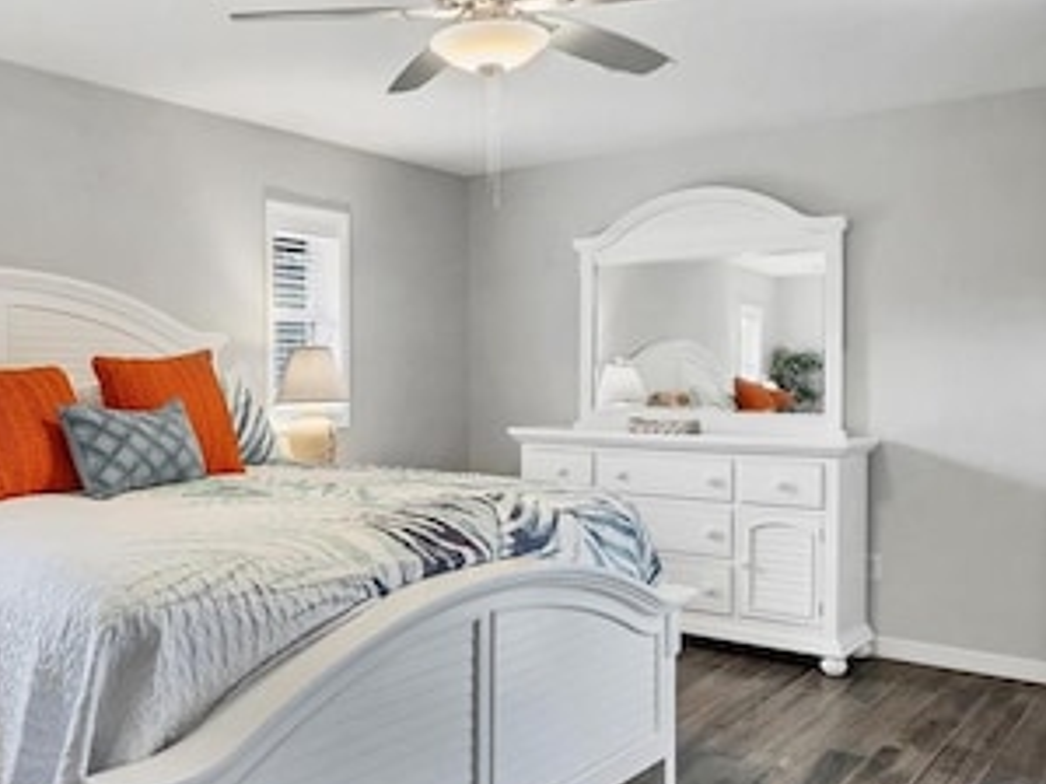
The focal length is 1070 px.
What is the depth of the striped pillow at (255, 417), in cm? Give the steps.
Edges: (242, 378), (260, 465)
Physical size ≈ 33.0 cm
Apparent size = sqrt((260 - 242)^2 + (465 - 378)^2) = 89 px
Depth = focal length * physical size / apparent size = 1070 * 33.0 / 89 = 396.7 cm
